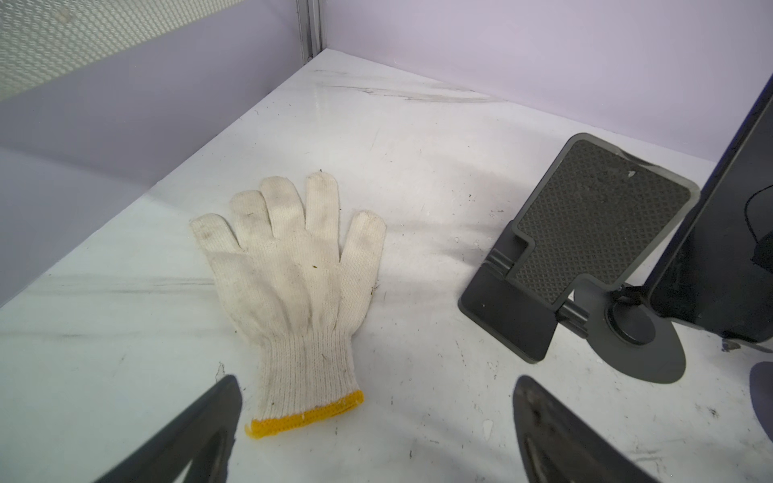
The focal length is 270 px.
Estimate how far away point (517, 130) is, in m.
0.374
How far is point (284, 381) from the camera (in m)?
0.173
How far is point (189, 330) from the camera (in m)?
0.195
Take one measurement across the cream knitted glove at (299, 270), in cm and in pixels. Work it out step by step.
Physical size ≈ 21.1 cm
Edges: (274, 177), (339, 413)
Size in the image = √((339 − 274)² + (413 − 177)²) = 245 px
